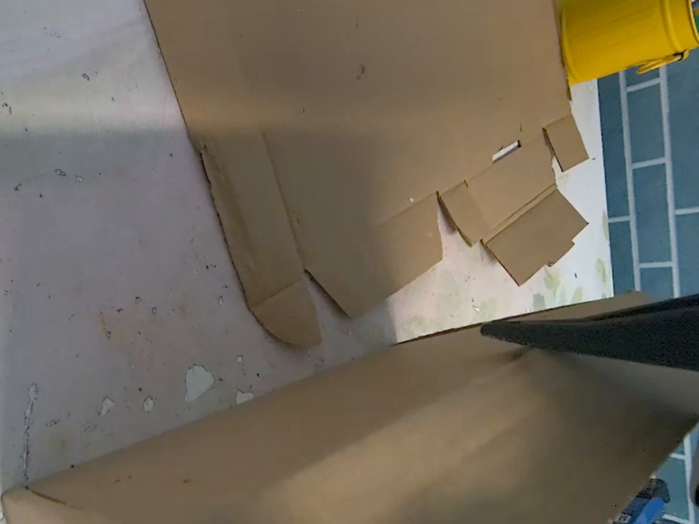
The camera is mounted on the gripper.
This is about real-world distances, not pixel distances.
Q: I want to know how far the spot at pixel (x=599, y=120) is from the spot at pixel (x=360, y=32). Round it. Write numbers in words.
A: Fifty-three centimetres.
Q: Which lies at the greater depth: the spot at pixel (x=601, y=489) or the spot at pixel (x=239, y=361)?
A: The spot at pixel (x=239, y=361).
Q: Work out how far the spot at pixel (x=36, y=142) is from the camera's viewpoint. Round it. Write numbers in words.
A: Twenty-one centimetres.
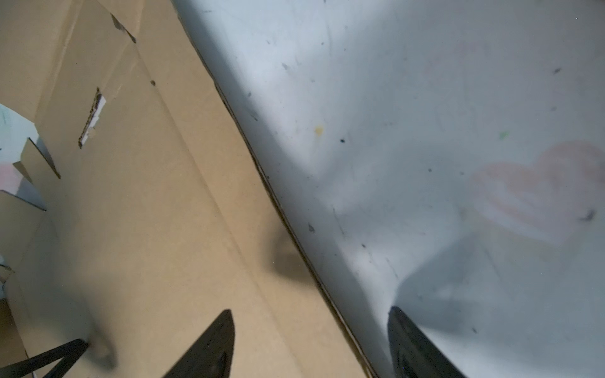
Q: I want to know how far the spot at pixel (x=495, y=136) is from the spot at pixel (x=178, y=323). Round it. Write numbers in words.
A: Twenty-one centimetres.
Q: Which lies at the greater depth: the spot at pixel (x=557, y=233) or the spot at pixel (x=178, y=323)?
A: The spot at pixel (x=178, y=323).
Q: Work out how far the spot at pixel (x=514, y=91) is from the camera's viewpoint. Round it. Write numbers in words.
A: Eight centimetres.
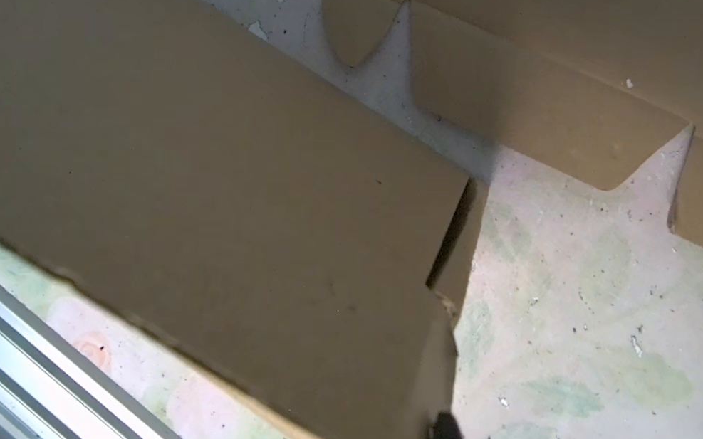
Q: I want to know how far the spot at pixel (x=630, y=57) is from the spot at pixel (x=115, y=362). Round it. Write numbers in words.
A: Thirty-five centimetres.
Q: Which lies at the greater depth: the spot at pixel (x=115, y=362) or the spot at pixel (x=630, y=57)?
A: The spot at pixel (x=115, y=362).
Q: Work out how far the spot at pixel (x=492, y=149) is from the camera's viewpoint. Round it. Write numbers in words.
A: Twenty-five centimetres.
